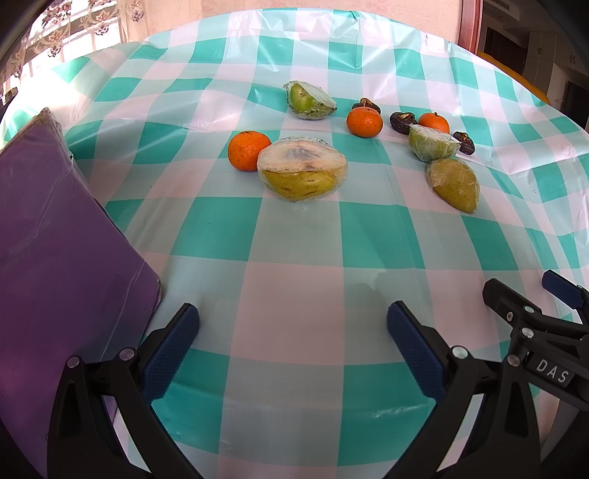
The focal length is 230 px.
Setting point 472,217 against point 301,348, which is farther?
point 472,217

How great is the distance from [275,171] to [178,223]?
0.272ft

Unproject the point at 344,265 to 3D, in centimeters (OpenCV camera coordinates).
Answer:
(3.0, 1.4, 13.3)

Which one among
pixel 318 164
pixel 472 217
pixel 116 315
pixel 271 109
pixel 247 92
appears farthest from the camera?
pixel 271 109

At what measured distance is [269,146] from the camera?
0.159 metres

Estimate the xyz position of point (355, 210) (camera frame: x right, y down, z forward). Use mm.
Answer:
(45, -23, 160)

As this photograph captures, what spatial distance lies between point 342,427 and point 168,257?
145 mm

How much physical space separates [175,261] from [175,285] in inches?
0.73

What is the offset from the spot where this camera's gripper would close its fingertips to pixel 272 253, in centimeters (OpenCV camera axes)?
(-1.3, -2.8, 0.8)

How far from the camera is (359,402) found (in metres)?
0.086

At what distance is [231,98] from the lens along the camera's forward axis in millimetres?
231

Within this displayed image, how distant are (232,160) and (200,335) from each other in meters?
0.136

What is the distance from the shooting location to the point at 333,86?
0.935 ft

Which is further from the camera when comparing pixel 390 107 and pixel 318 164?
pixel 390 107

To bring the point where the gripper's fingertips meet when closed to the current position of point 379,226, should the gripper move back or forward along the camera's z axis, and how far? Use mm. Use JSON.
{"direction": "forward", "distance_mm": 21}

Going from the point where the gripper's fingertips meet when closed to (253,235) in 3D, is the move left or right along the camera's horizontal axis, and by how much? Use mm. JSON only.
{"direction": "left", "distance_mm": 26}

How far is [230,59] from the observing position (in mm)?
264

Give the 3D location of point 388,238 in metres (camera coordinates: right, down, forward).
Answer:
(0.064, -0.002, 0.144)

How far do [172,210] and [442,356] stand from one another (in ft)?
0.633

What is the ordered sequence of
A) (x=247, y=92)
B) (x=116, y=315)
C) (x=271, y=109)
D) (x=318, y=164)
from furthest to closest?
(x=271, y=109) > (x=247, y=92) > (x=318, y=164) > (x=116, y=315)

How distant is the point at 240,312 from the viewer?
0.380 feet

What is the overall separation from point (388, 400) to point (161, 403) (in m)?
0.117

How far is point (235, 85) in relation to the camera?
0.240 metres

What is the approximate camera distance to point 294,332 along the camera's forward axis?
0.360ft

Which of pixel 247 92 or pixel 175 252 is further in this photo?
pixel 247 92

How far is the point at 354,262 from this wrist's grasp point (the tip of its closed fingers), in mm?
44

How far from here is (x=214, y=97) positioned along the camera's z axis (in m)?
0.220
